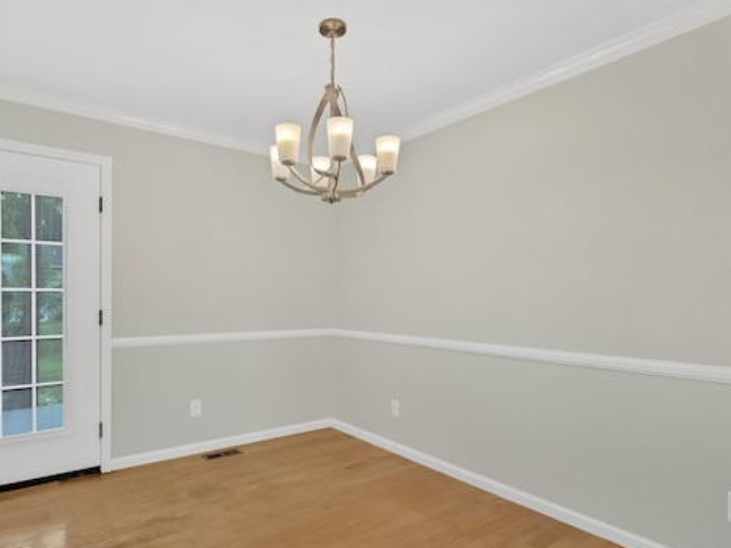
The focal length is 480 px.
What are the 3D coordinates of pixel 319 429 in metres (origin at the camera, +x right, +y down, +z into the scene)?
(-0.42, 1.39, 4.19)

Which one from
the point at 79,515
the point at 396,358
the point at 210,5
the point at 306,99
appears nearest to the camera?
the point at 210,5

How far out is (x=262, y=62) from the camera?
8.47 ft

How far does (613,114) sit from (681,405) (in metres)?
1.46

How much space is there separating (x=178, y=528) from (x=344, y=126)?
219 centimetres

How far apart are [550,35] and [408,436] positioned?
8.92ft

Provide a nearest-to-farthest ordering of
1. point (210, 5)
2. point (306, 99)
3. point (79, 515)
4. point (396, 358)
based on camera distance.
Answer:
point (210, 5), point (79, 515), point (306, 99), point (396, 358)

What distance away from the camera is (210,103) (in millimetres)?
3123

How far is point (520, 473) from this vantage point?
112 inches

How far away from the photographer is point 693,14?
2.23m

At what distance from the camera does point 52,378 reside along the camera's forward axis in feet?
9.75

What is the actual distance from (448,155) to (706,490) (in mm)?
2346

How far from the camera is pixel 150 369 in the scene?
3.36m

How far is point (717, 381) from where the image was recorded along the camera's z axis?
84.1 inches

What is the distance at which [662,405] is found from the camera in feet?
7.55

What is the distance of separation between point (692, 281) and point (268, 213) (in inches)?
116

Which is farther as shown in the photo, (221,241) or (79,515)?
(221,241)

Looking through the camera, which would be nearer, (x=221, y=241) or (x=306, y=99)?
(x=306, y=99)

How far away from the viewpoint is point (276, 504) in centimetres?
274

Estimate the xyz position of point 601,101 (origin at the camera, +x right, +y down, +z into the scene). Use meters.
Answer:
(1.22, -0.89, 2.59)

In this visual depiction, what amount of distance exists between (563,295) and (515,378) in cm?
58

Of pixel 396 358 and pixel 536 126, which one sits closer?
pixel 536 126

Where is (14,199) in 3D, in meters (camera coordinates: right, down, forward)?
(-2.20, -0.47, 2.86)
